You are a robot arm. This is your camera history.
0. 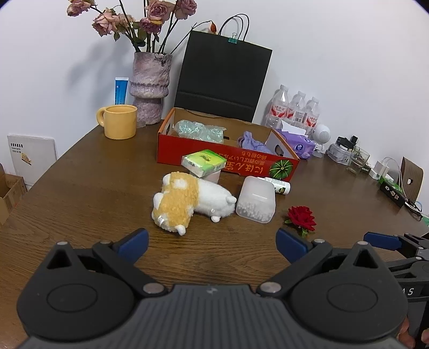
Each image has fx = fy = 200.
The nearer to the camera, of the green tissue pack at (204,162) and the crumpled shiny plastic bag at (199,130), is the green tissue pack.
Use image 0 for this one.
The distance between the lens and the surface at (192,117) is 60.4 cm.
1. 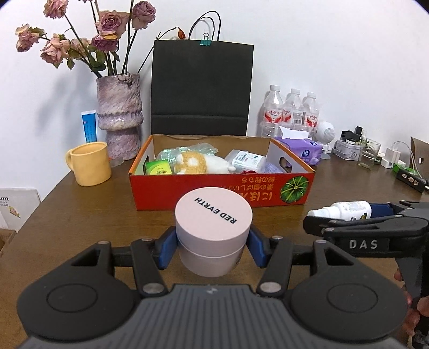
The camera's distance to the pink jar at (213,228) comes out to 12.2 cm.
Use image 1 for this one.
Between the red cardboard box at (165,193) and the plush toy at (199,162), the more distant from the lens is the plush toy.
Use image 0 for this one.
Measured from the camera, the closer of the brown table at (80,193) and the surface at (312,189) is the brown table at (80,193).
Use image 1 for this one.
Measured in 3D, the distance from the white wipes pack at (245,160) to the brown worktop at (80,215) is 35.7 cm.
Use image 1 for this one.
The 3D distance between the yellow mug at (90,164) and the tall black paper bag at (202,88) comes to 32.1 cm.
